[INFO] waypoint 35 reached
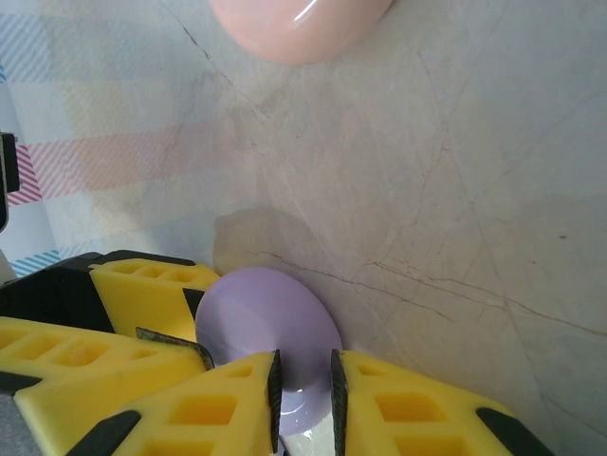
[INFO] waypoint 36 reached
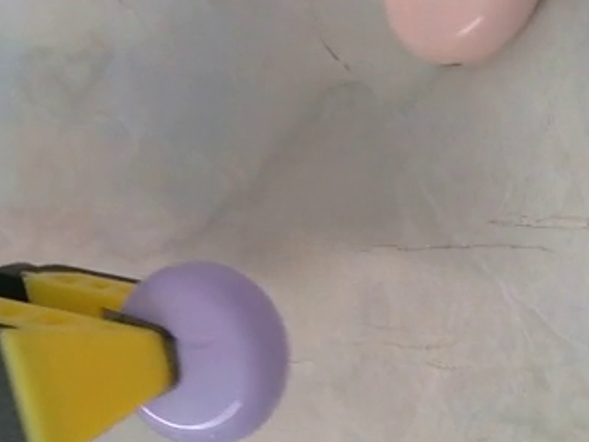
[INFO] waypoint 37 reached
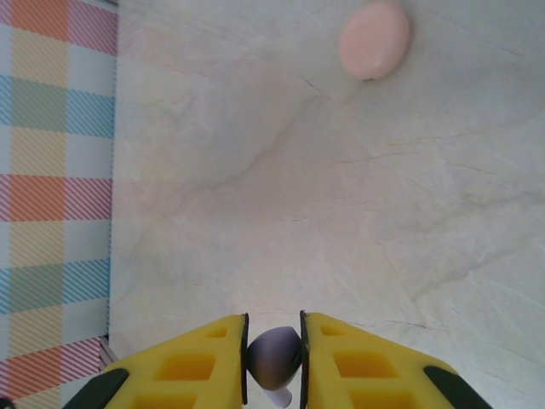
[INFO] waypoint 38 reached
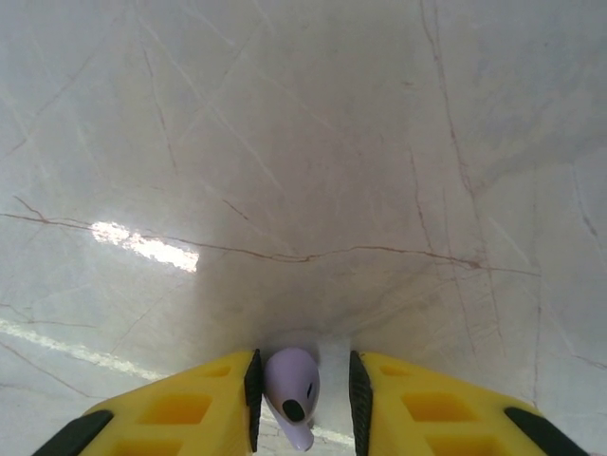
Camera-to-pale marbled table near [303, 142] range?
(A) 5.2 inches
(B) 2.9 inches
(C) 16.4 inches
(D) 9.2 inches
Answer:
(B)
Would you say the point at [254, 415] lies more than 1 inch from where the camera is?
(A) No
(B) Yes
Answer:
(B)
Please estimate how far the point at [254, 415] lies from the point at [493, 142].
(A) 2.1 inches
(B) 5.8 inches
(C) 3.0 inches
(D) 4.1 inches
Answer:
(C)
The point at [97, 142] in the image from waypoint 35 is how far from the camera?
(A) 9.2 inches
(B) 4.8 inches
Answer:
(A)
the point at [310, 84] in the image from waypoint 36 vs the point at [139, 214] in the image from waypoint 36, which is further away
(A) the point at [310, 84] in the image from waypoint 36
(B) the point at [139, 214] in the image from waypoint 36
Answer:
(B)
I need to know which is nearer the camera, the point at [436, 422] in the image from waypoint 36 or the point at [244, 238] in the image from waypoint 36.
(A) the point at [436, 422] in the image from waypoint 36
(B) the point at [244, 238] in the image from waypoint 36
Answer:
(A)
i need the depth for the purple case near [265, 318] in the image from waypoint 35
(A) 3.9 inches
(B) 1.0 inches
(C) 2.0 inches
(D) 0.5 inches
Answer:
(A)
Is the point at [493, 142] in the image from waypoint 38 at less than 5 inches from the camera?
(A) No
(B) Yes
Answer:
(B)
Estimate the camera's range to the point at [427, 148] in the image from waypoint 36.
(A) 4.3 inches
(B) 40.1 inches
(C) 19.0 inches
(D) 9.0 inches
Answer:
(D)
